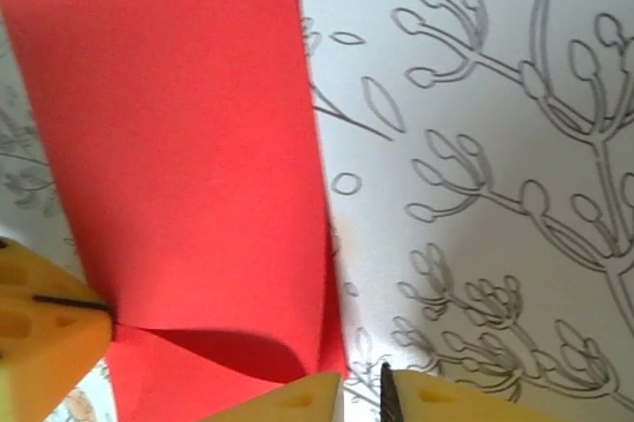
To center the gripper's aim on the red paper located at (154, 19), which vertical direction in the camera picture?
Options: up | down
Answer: up
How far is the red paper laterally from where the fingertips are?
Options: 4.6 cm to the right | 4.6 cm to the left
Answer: 4.6 cm to the left
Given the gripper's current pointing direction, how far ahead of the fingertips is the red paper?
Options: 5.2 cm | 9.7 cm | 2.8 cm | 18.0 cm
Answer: 5.2 cm
